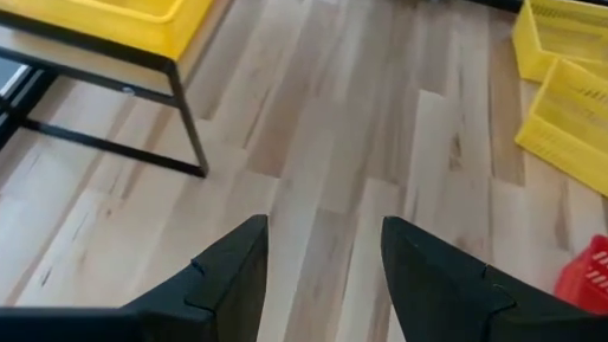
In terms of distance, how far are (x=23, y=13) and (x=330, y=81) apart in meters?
0.32

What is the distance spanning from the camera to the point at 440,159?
17.22 inches

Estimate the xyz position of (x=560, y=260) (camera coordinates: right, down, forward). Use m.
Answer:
(0.263, 0.093, 0.395)

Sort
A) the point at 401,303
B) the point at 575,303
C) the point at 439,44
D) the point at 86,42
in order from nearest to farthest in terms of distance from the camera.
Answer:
1. the point at 401,303
2. the point at 86,42
3. the point at 575,303
4. the point at 439,44

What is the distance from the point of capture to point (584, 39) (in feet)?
1.81

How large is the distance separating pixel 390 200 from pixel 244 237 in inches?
13.14

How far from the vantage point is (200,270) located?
7.1 cm

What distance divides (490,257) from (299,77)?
0.953 feet

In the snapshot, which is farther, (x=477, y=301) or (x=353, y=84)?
(x=353, y=84)

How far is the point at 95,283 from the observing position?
0.33 metres

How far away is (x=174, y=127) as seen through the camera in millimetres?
414

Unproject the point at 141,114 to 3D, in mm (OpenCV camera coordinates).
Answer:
(-179, -62, 417)

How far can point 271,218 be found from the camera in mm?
378

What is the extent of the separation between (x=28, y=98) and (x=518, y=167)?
54.6 cm

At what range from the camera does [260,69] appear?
46.9cm

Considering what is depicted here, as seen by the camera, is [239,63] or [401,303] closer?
[401,303]

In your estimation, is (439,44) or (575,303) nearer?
(575,303)

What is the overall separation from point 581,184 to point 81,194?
1.783 feet

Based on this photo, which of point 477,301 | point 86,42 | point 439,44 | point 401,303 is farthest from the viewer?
point 439,44

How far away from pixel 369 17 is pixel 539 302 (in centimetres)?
53.6

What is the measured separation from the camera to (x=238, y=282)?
0.07 meters

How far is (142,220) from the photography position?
36.1 centimetres

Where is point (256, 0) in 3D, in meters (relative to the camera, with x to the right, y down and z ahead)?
(-0.067, -0.237, 0.528)
